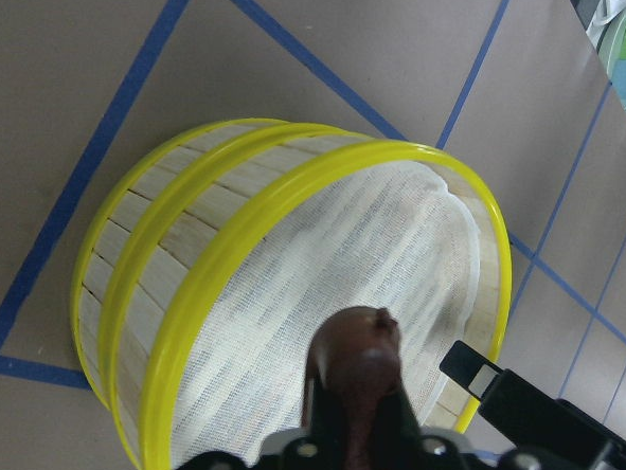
Check whether the spot at pixel (245, 122) lies at a greater depth than the bun seen at (358, 360).
A: Yes
B: No
A
which of the top tier seen at (242, 219) and the spot at pixel (286, 227) does the camera see from farther away
A: the spot at pixel (286, 227)
B: the top tier seen at (242, 219)
A
Is the spot at pixel (244, 28) out past 21 cm from the camera?
A: No
B: Yes
B
Distance of the spot at pixel (510, 61) from the lens?
A: 21.9 cm
B: 5.1 cm
C: 10.6 cm
D: 45.4 cm
D
camera to the spot at pixel (390, 386) distance pls
A: 3.3 cm
B: 6.8 cm
C: 14.1 cm
D: 28.9 cm
C
